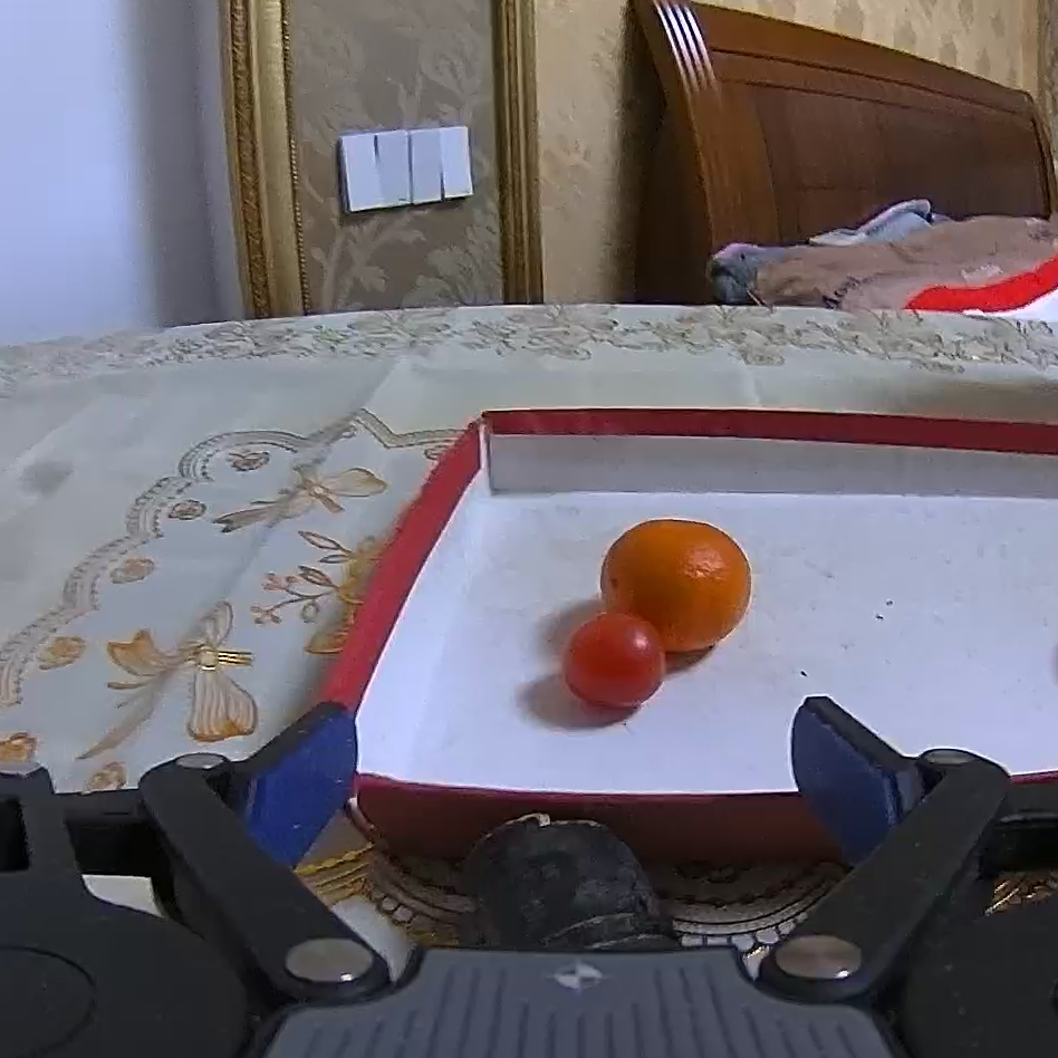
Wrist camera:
(1) Which side of the red shallow box at (933, 569) would you tap to send it away from the middle of the picture, right or left?
Solution: left
(2) Relative to the red shallow box at (933, 569), is the camera's pointing error a leftward one?
Solution: yes
